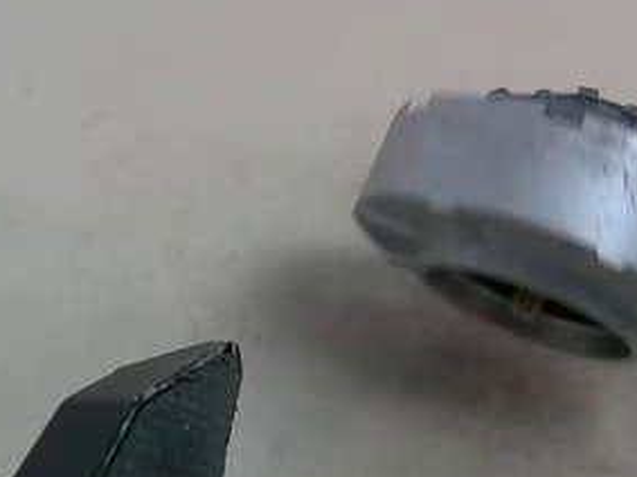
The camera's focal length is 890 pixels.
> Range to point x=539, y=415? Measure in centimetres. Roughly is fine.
23 centimetres
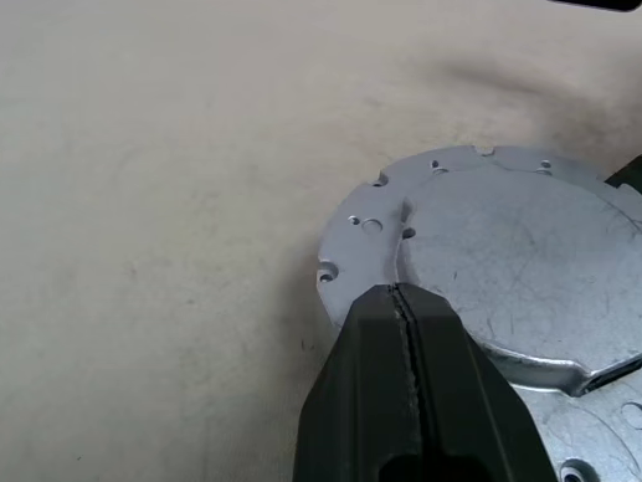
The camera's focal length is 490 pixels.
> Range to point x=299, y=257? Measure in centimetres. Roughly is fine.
16 centimetres
